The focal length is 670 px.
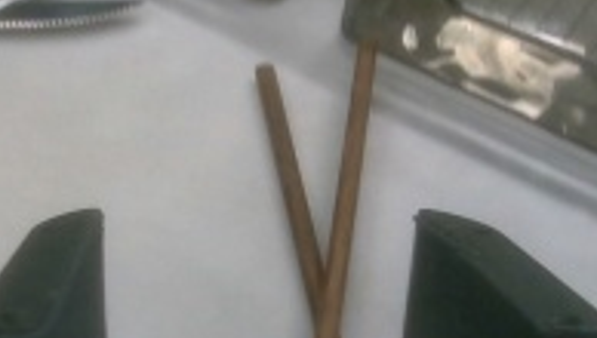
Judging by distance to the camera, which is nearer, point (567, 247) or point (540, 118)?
point (567, 247)

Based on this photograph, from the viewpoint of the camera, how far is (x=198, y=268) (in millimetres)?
186

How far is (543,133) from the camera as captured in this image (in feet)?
0.779

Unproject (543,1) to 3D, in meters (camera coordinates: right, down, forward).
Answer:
(0.089, -0.062, 0.269)

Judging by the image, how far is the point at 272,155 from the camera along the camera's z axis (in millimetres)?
218

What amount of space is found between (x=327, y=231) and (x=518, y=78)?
3.19 inches

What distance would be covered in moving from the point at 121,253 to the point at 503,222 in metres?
0.114

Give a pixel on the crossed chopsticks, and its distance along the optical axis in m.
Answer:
[324, 259], 0.194 m

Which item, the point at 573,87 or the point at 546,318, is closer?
the point at 546,318

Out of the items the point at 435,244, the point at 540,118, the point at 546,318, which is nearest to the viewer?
the point at 546,318

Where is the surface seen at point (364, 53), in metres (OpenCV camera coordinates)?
(0.022, -0.040, 0.245)

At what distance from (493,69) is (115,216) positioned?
130 mm

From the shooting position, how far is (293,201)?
0.202 m

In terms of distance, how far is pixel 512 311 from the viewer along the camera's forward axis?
0.077 metres

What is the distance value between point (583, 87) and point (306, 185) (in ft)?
0.287

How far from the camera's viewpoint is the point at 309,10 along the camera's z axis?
270 millimetres

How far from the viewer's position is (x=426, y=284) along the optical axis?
0.097 meters

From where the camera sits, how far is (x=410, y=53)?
0.245 m
